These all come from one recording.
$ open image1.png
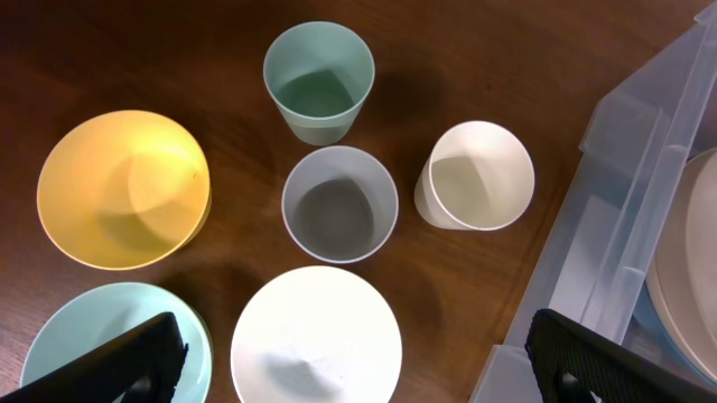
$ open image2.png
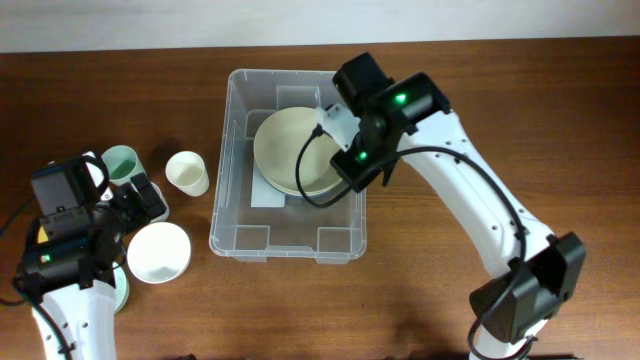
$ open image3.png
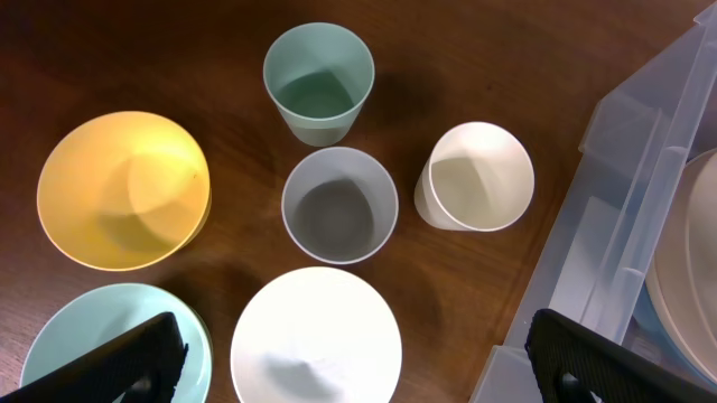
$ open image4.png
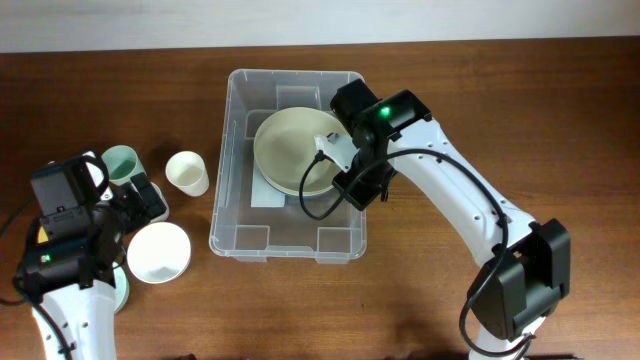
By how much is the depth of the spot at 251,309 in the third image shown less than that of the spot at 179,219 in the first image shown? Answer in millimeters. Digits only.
44
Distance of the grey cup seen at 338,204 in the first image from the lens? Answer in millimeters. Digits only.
317
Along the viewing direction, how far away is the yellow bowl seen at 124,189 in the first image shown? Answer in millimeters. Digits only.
304
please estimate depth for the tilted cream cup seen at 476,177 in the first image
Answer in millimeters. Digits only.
316
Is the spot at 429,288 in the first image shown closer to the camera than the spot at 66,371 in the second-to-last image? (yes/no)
No.
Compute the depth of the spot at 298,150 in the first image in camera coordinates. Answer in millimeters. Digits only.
329
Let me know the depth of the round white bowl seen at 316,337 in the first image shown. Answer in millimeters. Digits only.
295
